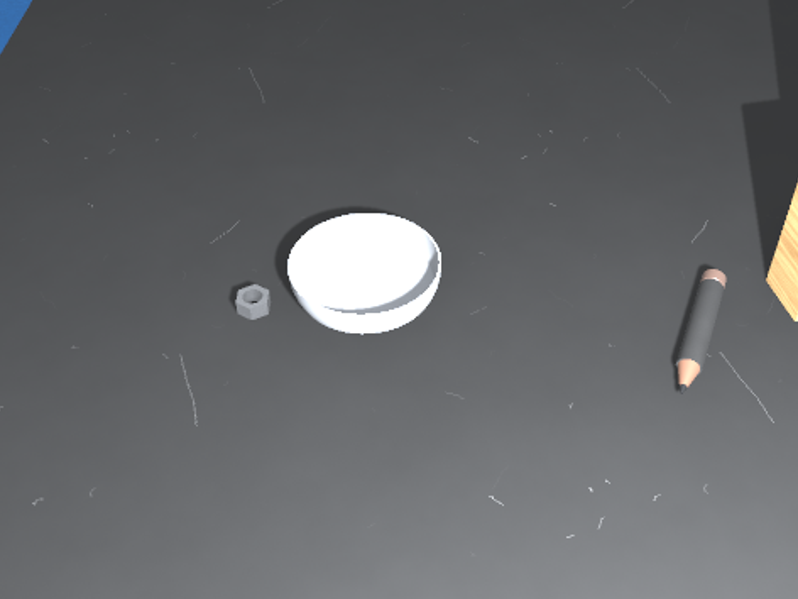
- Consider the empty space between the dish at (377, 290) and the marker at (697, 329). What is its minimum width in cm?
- 15.2 cm
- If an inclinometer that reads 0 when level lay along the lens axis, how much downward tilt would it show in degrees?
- 44 degrees
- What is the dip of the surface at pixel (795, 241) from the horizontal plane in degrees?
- 90 degrees
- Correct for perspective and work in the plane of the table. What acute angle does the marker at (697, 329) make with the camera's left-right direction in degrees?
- 67 degrees
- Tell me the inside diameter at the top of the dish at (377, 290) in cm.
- 9.4 cm
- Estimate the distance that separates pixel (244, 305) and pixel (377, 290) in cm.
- 8.4 cm
